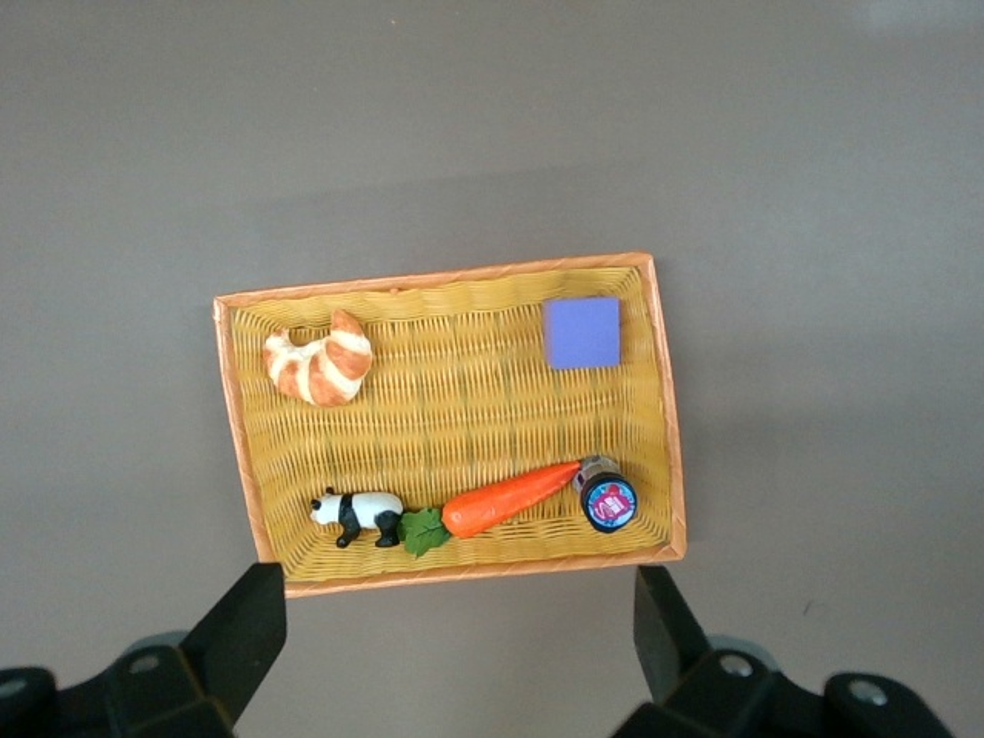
Q: What is the projected distance from the fingertips to the orange-yellow woven tray at pixel (x=463, y=400) along the approach direction? Reply in plain English.
A: 17.0 inches.
Q: aim check on the orange-yellow woven tray at pixel (x=463, y=400), tolerance 0.43 inches
(Y/N)
A: N
